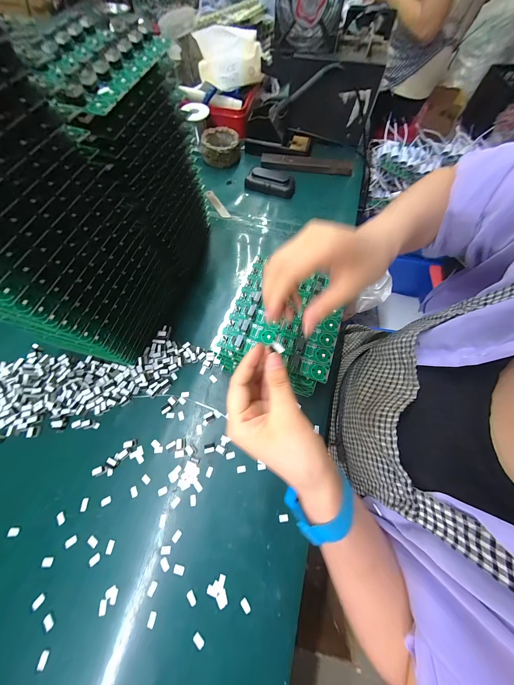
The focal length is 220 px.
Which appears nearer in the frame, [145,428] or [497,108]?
[145,428]

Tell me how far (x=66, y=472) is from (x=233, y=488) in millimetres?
219

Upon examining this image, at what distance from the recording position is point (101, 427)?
0.31m

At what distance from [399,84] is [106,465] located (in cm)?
152.7

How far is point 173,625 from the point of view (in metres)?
0.23

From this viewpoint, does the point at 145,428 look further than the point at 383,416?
Yes

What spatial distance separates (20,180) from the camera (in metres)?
0.16

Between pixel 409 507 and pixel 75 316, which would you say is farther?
pixel 75 316

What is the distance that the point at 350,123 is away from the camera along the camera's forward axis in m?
0.50

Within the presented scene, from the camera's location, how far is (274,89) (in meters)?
0.58

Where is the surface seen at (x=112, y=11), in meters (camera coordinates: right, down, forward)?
(-0.492, -1.132, 0.755)

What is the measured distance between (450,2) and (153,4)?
100.7 centimetres

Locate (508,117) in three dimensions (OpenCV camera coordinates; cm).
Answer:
(159.0, -142.2, 140.0)

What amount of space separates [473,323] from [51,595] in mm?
514

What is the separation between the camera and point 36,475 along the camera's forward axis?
0.29 metres

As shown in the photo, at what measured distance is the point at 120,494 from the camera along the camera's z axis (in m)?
0.28

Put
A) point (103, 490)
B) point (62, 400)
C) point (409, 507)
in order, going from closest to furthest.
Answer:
point (409, 507) < point (103, 490) < point (62, 400)

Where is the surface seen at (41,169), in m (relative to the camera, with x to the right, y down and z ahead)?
(-0.165, -0.133, 0.170)

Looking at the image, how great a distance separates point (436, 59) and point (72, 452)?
5.383ft

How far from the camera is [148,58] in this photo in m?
0.21

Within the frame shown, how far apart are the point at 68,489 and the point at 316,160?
743 millimetres

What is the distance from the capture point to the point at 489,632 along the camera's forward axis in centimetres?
12.7

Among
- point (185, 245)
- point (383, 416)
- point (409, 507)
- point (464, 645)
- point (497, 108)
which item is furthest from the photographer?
point (497, 108)
